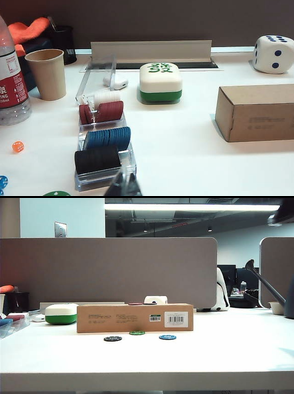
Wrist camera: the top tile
Where along the depth axis is the paper cup at pixel (46, 74), counting from the camera? Answer in a sentence. The depth of the paper cup at pixel (46, 74) is 46.3 centimeters.
The gripper must shift which way to line up with the paper cup at pixel (46, 74), left or right? Answer in a sentence. Relative to my fingers, the paper cup at pixel (46, 74) is on my left.
